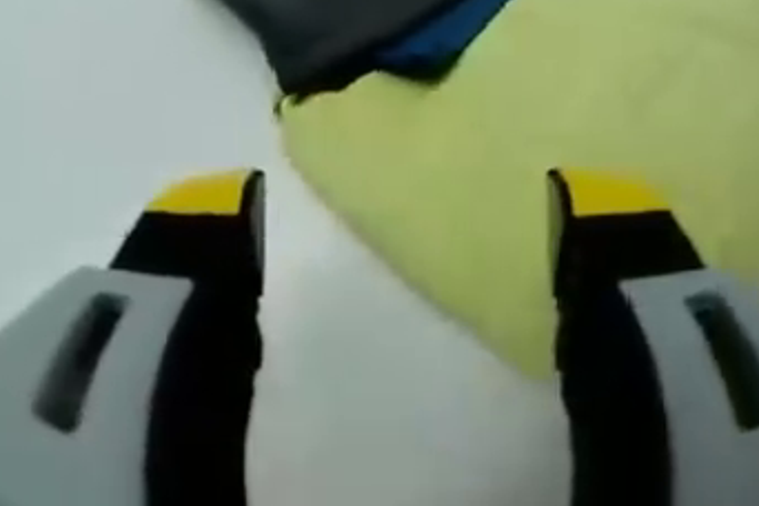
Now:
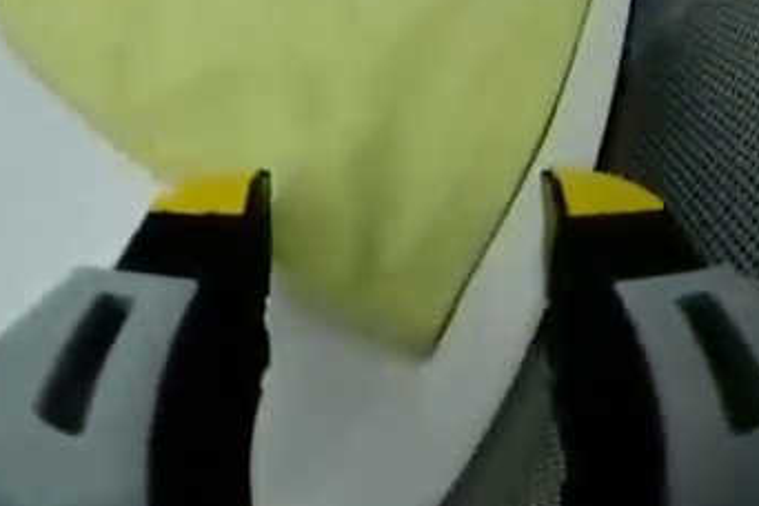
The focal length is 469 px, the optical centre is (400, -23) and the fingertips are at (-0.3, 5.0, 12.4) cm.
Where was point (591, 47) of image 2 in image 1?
out of view
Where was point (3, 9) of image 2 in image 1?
[295, 137]
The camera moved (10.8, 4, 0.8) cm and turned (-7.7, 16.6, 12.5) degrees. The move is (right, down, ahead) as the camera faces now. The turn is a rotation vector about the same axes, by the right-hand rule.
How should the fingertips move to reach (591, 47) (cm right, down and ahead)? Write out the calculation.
In image 1: out of view, so can't triangulate
Depth ≈ 17.8 cm
Right of the camera ≈ 7.8 cm
Down from the camera ≈ 2.8 cm
Offset = (right, down, depth) - fingertips = (7.8, 2.8, 17.8) - (-0.3, 5.0, 12.4) = (8.1, -2.2, 5.4) cm
Is that point where the fingertips would close? no
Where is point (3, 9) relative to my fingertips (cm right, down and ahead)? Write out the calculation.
In image 1: (295, 137)
Lens distortion: too large to triangulate
Depth ≈ 16.5 cm
Right of the camera ≈ -19.2 cm
Down from the camera ≈ 1.6 cm
Offset = (right, down, depth) - fingertips = (-19.2, 1.6, 16.5) - (-0.3, 5.0, 12.4) = (-18.9, -3.4, 4.1) cm
Is that point where the fingertips would close? no
